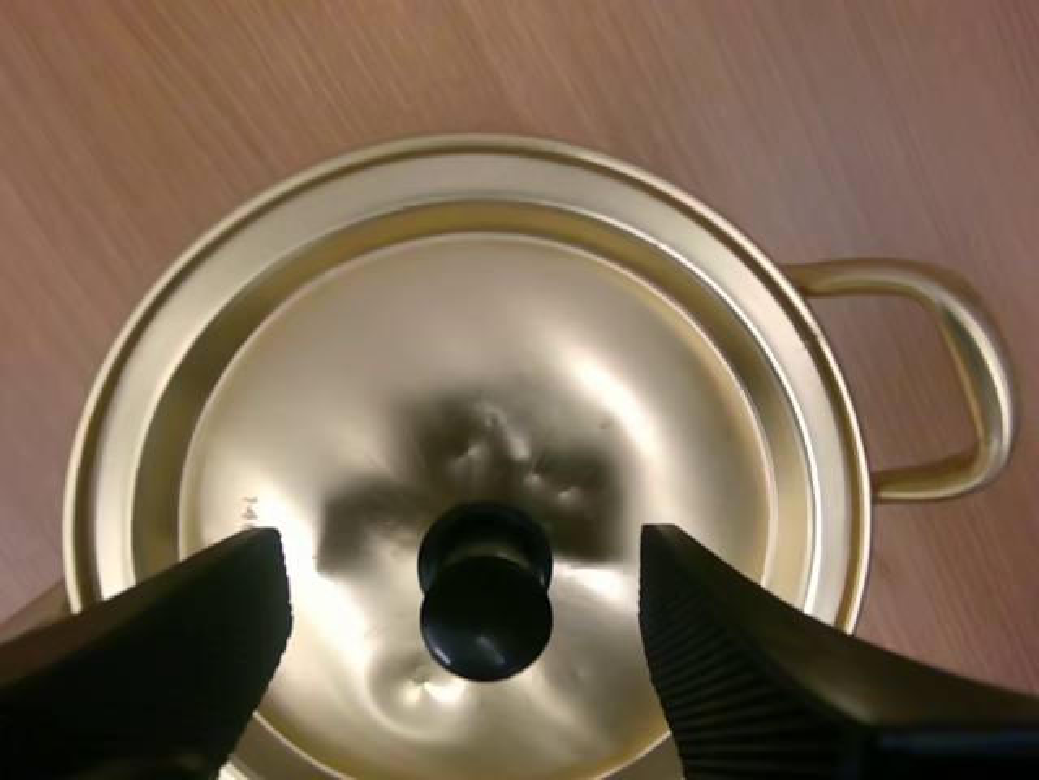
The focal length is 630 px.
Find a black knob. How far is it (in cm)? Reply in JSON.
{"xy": [484, 556], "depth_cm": 11.4}
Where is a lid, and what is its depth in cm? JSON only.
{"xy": [439, 325], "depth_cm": 13.4}
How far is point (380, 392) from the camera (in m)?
0.135
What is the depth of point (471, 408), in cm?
13.5
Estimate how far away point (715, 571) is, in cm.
9.2
